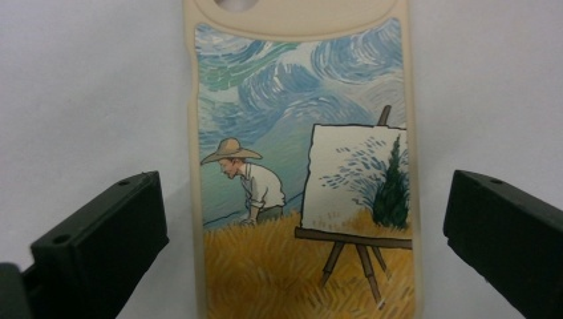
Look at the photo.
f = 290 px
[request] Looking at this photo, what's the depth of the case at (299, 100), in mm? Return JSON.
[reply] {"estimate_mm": 101}
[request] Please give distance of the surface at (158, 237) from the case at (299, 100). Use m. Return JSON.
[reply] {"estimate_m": 0.062}
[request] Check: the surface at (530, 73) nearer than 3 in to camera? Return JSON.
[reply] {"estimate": false}
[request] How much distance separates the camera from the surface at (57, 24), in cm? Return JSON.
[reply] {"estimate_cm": 10.9}
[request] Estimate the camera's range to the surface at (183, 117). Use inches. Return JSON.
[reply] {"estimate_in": 4.4}
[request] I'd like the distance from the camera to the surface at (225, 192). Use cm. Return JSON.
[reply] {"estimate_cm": 9.9}
